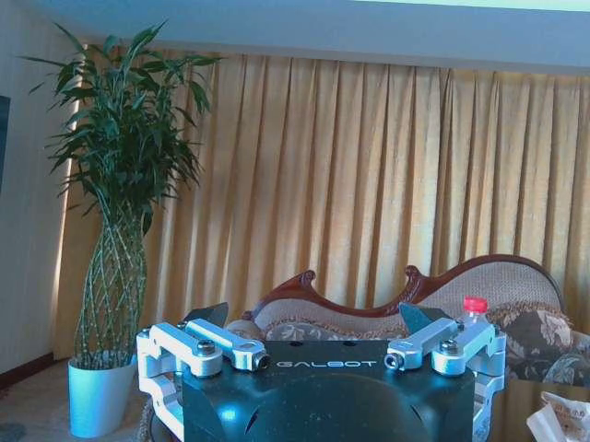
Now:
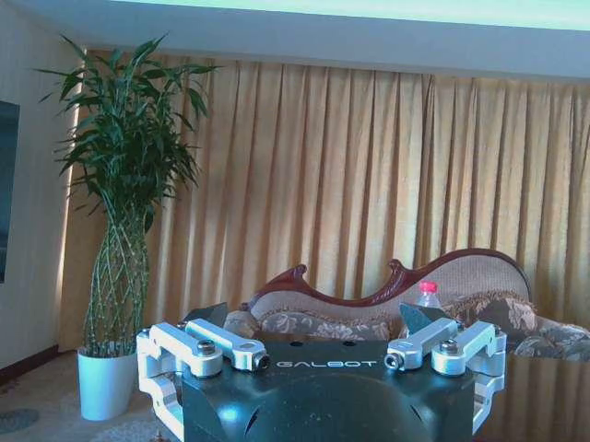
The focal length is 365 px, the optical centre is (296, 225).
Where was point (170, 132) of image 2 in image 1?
[170, 127]
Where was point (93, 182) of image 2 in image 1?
[87, 180]
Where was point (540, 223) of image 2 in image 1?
[568, 227]
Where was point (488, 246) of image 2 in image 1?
[511, 252]
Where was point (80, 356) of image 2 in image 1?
[71, 368]
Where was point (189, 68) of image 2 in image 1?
[191, 59]
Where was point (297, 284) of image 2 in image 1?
[305, 291]
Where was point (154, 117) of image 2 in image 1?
[153, 111]
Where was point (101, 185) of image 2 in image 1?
[96, 183]
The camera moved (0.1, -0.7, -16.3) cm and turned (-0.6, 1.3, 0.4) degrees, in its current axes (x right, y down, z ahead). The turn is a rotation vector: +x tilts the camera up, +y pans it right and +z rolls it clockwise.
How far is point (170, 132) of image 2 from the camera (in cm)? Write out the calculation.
Same point in image 1: (170, 127)
Lens distortion: small
With the camera's turn undone = (170, 127) rotated by (0.6, -1.3, -0.4) degrees = (160, 123)
Disparity in x = 160 - 170 = -10 px
Pixels from centre = 160 - 296 = -136 px
Depth = (focal length × move right - pixels from centre × move ahead) / disparity = (365 × 0.1 - (-136) × (-16.3)) / (-10) = (36.5 - 2216.8) / (-10) = -2180.3 / (-10) = 218.0 cm
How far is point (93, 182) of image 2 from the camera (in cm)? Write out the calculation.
Same point in image 1: (87, 180)
Lens distortion: small
With the camera's turn undone = (87, 180) rotated by (0.6, -1.3, -0.4) degrees = (75, 177)
Disparity in x = 75 - 93 = -18 px
Pixels from centre = 75 - 296 = -221 px
Depth = (focal length × move right - pixels from centre × move ahead) / disparity = (365 × 0.1 - (-221) × (-16.3)) / (-18) = (36.5 - 3602.3) / (-18) = -3565.8 / (-18) = 198.1 cm
